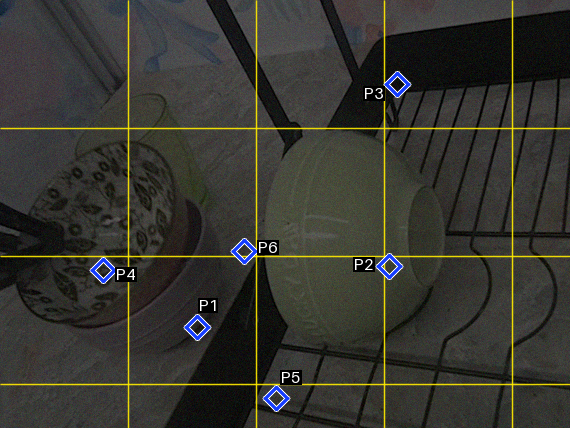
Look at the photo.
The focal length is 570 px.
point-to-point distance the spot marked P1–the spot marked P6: 8.9 cm.
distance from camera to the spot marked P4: 37.7 cm.
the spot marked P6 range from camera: 45.7 cm.
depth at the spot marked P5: 34.7 cm.
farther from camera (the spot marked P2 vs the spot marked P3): The spot marked P3.
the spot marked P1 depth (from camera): 38.3 cm.
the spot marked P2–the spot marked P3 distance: 23.7 cm.
